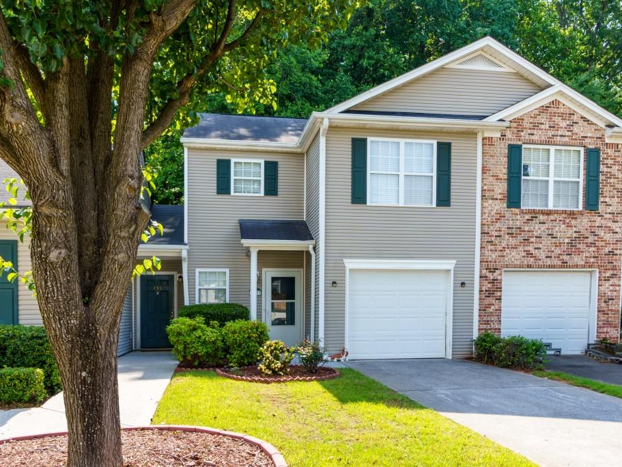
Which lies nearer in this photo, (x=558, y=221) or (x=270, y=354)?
(x=270, y=354)

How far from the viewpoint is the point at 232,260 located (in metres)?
12.8

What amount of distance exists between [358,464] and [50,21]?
4.73 meters

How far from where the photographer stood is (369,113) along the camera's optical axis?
11.7 meters

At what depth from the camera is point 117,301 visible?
4.00 meters

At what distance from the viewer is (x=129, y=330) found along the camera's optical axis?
524 inches

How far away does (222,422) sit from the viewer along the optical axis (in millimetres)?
5940

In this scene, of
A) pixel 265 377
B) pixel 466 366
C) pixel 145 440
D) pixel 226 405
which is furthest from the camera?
pixel 466 366

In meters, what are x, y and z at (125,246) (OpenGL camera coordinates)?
(-1.47, -0.10, -3.97)

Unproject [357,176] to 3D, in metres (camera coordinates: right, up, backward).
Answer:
(1.04, 1.29, -11.32)

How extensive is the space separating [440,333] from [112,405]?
907 centimetres

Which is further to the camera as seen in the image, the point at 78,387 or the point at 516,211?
the point at 516,211

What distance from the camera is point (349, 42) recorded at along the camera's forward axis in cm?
2332

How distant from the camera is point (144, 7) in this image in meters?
4.50

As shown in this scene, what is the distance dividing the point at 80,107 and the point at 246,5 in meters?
2.70

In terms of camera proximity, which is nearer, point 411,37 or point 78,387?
point 78,387

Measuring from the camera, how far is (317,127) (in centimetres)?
1135

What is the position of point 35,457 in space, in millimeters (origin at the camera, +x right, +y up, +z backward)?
(-2463, -1998, -4445)

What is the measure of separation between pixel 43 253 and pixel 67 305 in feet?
1.40

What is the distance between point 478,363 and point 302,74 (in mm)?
14183

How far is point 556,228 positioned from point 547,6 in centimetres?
2434

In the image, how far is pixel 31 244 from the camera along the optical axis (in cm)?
376

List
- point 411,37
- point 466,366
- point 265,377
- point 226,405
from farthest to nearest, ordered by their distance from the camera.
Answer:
1. point 411,37
2. point 466,366
3. point 265,377
4. point 226,405
